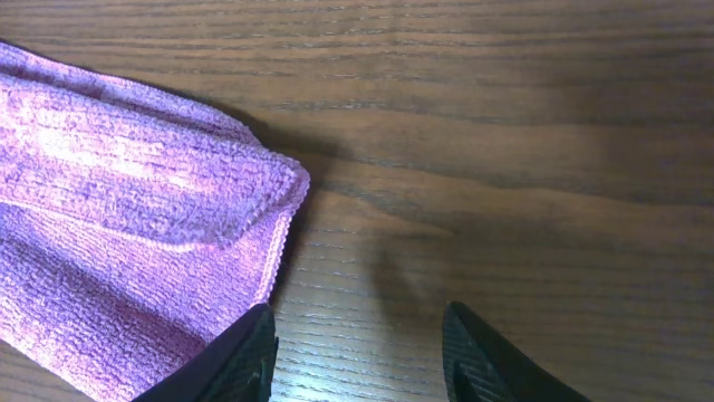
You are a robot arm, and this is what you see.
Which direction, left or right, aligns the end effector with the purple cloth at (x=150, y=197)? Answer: Left, as far as I can tell.
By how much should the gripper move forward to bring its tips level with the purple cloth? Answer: 0.066 m in the pointing direction.
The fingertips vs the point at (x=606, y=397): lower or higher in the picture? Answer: In the picture, the fingertips appear higher than the point at (x=606, y=397).
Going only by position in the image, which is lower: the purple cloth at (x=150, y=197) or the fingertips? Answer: The fingertips are lower in the image.
